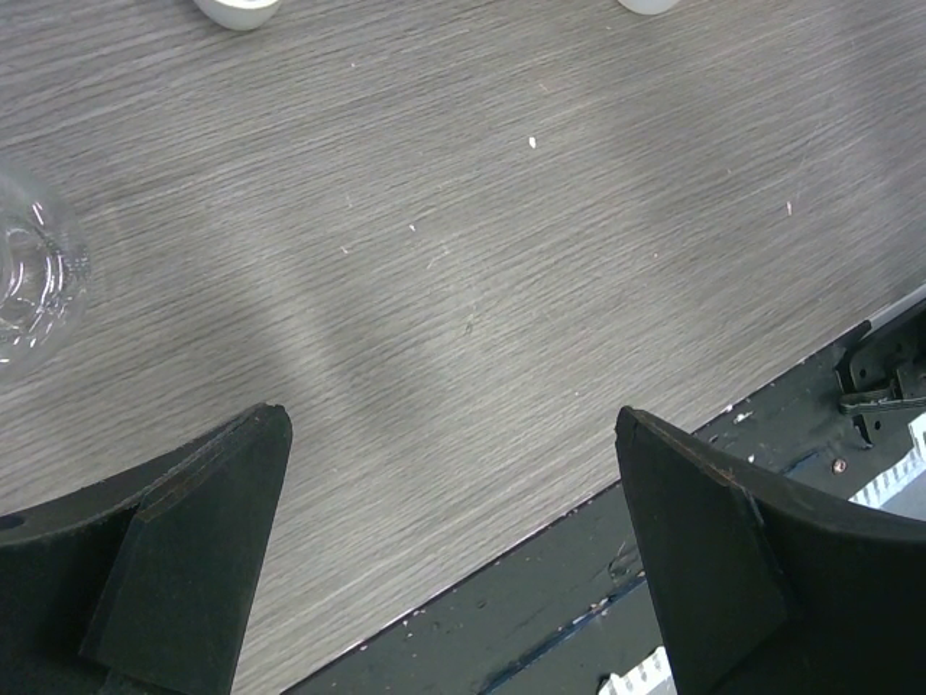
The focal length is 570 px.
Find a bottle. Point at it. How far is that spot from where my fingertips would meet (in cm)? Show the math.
Where the fingertips would meet: pixel (451, 420), depth ≈ 14.9 cm
Bottle: pixel (44, 246), depth ≈ 22.1 cm
Forward = object depth - fingertip depth = 22.1 - 14.9 = 7.2 cm
Right of the fingertips ≈ -16.2 cm
Down from the fingertips ≈ -5.9 cm
Distance = sqrt(forward^2 + right^2 + down^2) = sqrt(7.2^2 + (-16.2)^2 + (-5.9)^2) = 18.7 cm
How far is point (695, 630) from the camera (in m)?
0.102
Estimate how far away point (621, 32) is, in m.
0.311
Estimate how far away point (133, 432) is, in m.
0.235
